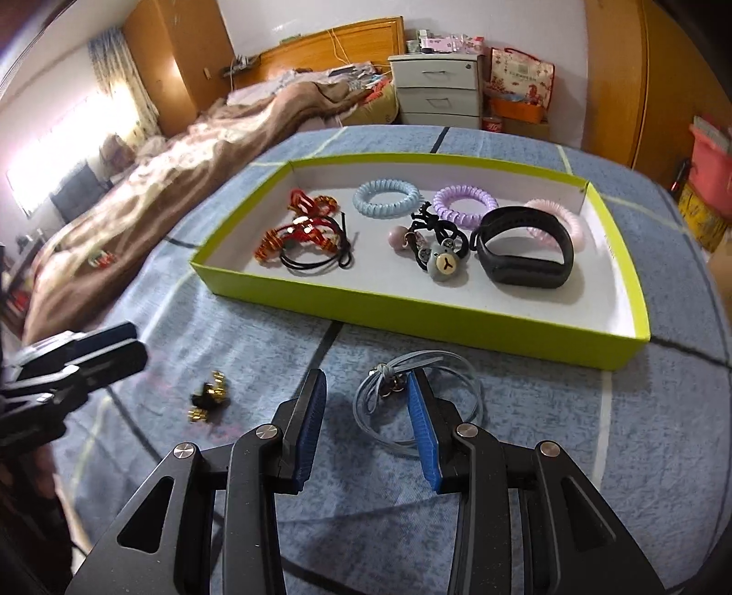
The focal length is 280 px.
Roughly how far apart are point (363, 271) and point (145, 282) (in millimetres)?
230

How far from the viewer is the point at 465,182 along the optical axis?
0.671 ft

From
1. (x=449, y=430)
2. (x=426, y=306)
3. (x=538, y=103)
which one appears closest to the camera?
(x=449, y=430)

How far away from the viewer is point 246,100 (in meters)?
1.37

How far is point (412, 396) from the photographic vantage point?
0.11m

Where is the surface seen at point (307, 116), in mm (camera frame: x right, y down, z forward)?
(-165, -557, 672)

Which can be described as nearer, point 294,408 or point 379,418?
point 294,408

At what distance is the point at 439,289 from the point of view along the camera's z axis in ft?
0.51

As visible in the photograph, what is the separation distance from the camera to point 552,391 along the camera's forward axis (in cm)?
10.9

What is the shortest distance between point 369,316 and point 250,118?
1320 mm

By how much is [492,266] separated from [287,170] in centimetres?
21.1

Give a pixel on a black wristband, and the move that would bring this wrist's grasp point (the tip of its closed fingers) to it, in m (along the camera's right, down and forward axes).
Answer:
[526, 270], offset (0.087, -0.057, 0.004)

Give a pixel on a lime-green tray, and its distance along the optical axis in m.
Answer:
(412, 316), 0.125 m

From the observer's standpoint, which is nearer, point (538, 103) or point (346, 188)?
point (346, 188)

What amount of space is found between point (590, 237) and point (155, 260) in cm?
40.4

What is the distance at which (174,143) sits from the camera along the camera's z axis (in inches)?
49.31

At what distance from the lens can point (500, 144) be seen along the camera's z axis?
0.26 meters

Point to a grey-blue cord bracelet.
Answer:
(458, 366)

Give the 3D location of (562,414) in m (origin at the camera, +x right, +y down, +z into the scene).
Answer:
(0.094, 0.050, 0.101)

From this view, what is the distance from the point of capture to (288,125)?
2.073 feet

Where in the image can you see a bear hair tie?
[444,263]
